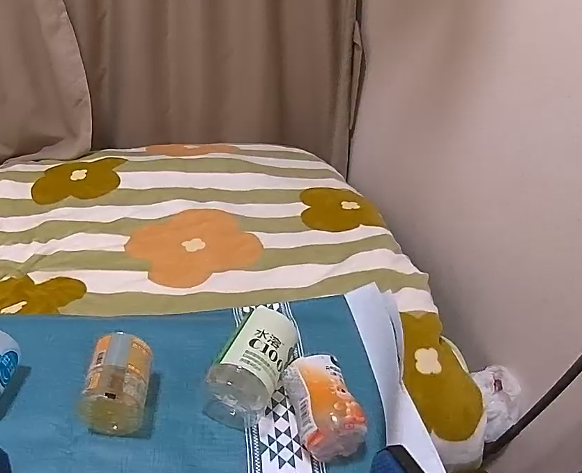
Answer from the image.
> I'd like to know the distance between pixel [65, 322] and pixel [401, 113]. Use cm. Number only.
106.6
> What distance separates pixel [401, 113] from the camera (cm)? Number only.
120.0
> I need to know which of pixel [318, 61] and pixel [65, 322] is farther from the camera.
pixel [318, 61]
> Say whether pixel [239, 277] sits closer to the lens than pixel [373, 420] does.
no
> Estimate the camera's range to pixel [122, 113]. Use cm. Number only.
137.0
> How far does the camera sit from pixel [49, 294] (cm)? Number only.
73.1
> Calculate the distance from pixel [122, 113] to pixel [49, 294]. Use cm. Number only.
84.8
> need distance pixel [373, 420] to pixel [239, 277]
Use cm. Number only.
49.2
